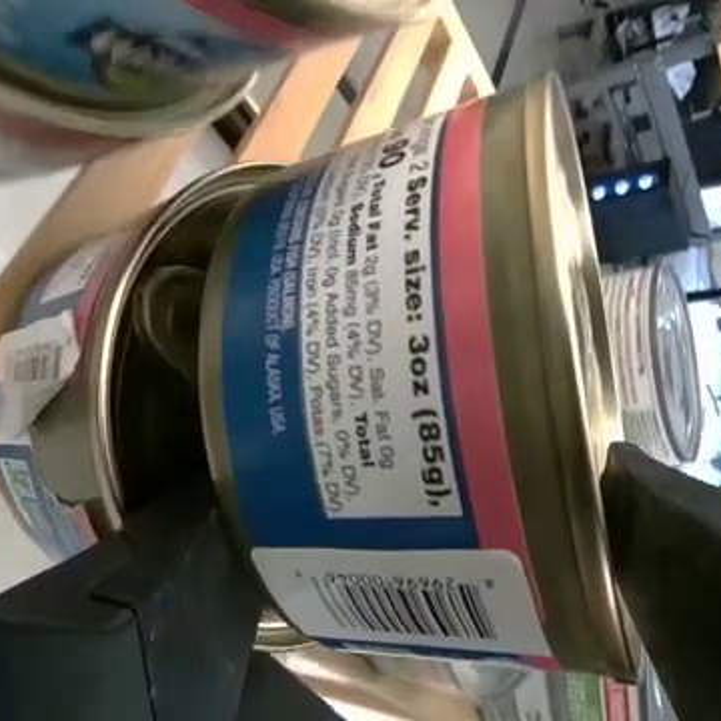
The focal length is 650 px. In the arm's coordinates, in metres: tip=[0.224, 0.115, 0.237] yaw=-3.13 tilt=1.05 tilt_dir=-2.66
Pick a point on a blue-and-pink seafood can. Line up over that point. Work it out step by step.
Blue-and-pink seafood can: at (415, 381)
Where the gripper would land: (179, 461)
Offset right in the image: about -0.034 m (as if seen from straight overhead; perspective puts the point's pixel right of the landing spot)
Offset up in the image: about 0.015 m
Image right, in the arm's axes = (cos(yaw), sin(yaw)) = (cos(-3.13), sin(-3.13)) = (-1.000, -0.012)
Image up, in the arm's axes = (-sin(yaw), cos(yaw)) = (0.012, -1.000)
Move = offset right * image right + offset up * image up = -0.034 * (-1.000, -0.012) + 0.015 * (0.012, -1.000) = (0.034, -0.015) m
Goal = tip + move = (0.224, 0.115) + (0.034, -0.015) = (0.258, 0.100) m
Length of the move = sqrt(0.034^2 + (-0.015)^2) = 0.037 m
Lined up before the move (within 0.02 m)? 0.037 >= 0.02, so no
